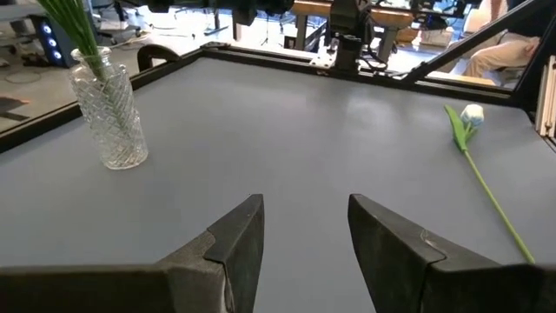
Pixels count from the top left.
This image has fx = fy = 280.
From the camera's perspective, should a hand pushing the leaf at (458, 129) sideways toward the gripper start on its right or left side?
Right
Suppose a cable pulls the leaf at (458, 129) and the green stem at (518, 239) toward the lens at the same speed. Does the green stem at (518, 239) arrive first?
Yes
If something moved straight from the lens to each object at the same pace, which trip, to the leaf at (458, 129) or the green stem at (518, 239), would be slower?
The leaf
